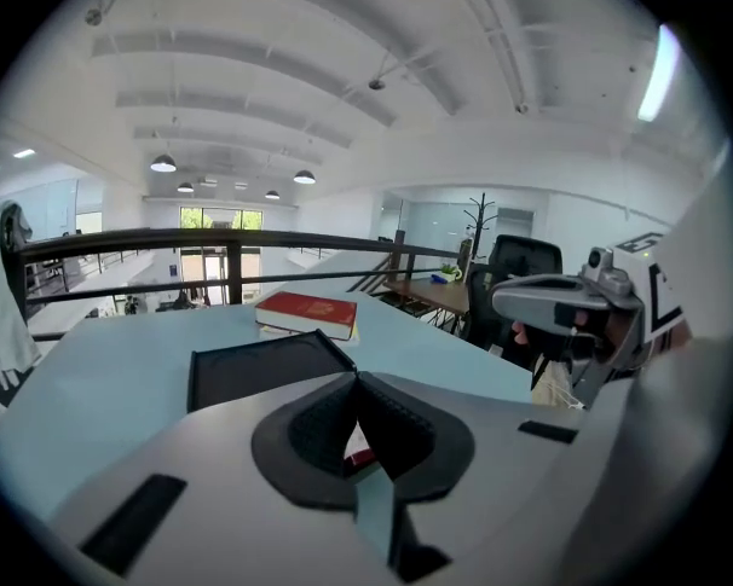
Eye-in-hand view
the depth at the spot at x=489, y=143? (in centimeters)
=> The depth is 223.6cm.
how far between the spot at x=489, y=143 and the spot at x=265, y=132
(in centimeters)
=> Looks like 494.8cm.
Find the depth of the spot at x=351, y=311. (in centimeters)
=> Somewhere near 54.2cm.
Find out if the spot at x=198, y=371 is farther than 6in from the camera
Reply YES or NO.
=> YES
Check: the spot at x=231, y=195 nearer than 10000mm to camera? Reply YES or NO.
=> YES
